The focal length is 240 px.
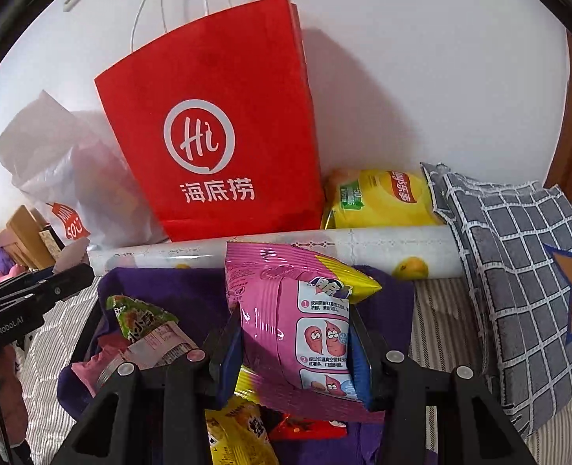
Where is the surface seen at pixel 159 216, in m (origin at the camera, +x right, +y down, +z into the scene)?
(-0.176, -0.025, 0.305)

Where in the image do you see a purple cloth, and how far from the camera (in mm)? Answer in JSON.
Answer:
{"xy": [145, 288], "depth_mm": 260}

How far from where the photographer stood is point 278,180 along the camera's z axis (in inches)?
9.30

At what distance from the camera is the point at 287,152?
8.40 inches

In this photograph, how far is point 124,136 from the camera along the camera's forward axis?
22.0 centimetres

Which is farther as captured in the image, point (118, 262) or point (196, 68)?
point (118, 262)

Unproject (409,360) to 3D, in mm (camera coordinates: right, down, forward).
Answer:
(42, 44, 67)

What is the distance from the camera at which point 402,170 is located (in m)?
0.318

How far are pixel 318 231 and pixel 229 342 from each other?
179 mm

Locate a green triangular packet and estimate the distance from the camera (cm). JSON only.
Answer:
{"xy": [141, 319], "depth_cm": 20.7}

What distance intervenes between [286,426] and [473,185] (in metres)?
0.336

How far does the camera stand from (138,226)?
12.63 inches

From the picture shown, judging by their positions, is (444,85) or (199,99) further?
(444,85)

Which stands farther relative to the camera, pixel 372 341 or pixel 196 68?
pixel 196 68

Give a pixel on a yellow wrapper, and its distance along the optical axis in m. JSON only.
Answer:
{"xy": [243, 445], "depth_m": 0.105}

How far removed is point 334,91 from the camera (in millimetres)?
263

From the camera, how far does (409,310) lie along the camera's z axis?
0.188 meters

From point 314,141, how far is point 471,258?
19.3 cm

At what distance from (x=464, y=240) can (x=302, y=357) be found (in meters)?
0.207

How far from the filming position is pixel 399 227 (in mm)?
239
